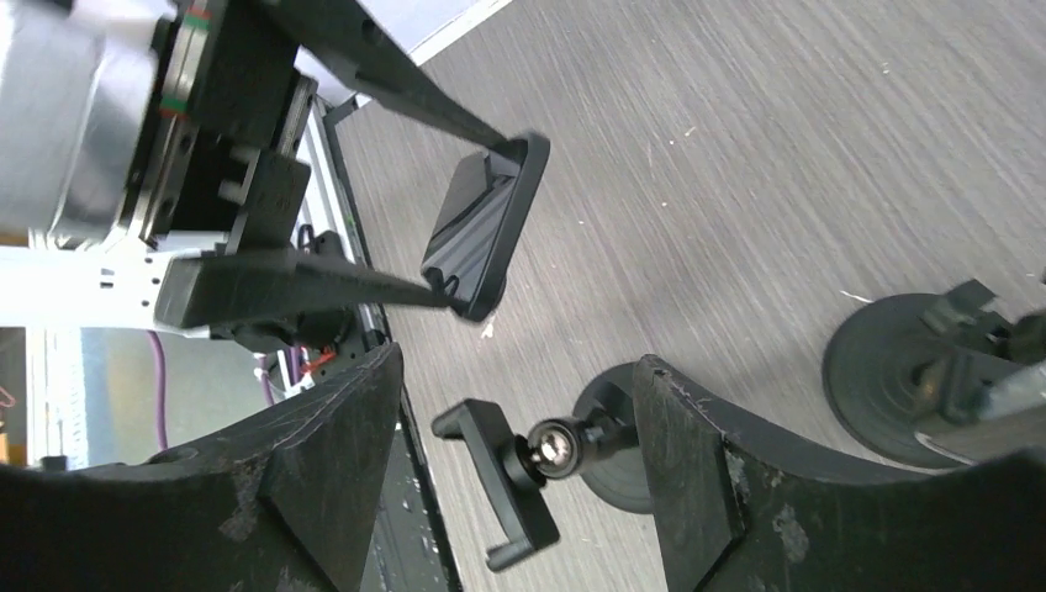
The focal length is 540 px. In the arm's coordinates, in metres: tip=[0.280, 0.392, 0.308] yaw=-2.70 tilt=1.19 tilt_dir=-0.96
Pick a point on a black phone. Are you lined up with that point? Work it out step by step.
Black phone: pixel (495, 179)
Going straight down, the gripper lands at: (668, 416)
Gap right in the picture ≈ -0.019 m
Gap up in the picture ≈ 0.071 m
Picture right, in the arm's axes = (cos(yaw), sin(yaw)) = (cos(-2.70), sin(-2.70)) = (-0.904, -0.427)
Picture up, in the arm's axes = (-sin(yaw), cos(yaw)) = (0.427, -0.904)
Move = gap right × picture right + gap up × picture up = -0.019 × (-0.904, -0.427) + 0.071 × (0.427, -0.904) = (0.047, -0.056) m
Goal = tip + move = (0.280, 0.392) + (0.047, -0.056) = (0.327, 0.336) m
Distance to move = √(0.047² + (-0.056)²) = 0.073 m
Lined up (within 0.02 m)? 0.073 ≥ 0.02, so no
